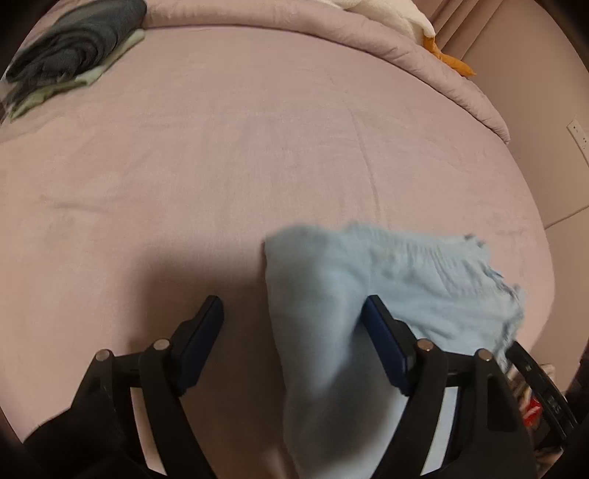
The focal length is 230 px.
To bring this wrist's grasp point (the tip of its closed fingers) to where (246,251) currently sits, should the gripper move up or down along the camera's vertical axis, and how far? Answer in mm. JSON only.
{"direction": "up", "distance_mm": 29}

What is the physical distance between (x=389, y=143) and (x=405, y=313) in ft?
0.603

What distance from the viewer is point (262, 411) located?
9.8 centimetres

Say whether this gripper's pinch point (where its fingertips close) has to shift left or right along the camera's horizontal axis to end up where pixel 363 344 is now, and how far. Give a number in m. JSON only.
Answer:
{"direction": "right", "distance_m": 0.036}

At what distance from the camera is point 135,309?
0.100 metres

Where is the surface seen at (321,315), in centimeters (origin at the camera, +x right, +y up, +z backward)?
(1.2, -3.4, -10.1)

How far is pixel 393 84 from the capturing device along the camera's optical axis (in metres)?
0.317

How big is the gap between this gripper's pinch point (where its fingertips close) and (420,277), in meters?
0.092

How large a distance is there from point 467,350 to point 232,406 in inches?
7.63

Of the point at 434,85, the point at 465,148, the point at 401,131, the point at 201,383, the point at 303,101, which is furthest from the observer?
the point at 434,85

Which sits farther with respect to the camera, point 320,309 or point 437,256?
point 437,256

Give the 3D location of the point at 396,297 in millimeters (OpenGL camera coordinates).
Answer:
(68, -38, -139)

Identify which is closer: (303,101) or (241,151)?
(241,151)

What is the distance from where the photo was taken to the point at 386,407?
0.093m

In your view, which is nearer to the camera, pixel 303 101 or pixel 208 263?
pixel 208 263

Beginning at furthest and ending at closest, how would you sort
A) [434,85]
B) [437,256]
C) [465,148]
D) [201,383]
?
[434,85] → [465,148] → [437,256] → [201,383]

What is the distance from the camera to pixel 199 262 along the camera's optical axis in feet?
0.399

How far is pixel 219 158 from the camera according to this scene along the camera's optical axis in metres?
0.153

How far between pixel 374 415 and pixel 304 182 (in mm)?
160

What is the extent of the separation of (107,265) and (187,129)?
4.79 inches

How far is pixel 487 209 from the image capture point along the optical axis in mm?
256

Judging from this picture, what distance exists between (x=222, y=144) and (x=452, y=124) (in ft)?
1.525

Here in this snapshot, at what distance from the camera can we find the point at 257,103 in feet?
0.619

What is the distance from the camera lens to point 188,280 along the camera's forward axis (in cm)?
11.6

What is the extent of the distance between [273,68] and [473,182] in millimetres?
338

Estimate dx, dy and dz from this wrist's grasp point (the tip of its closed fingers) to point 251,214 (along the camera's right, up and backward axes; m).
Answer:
(-0.028, 0.052, -0.012)

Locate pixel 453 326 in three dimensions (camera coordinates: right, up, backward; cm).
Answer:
(13.2, -7.1, -14.5)
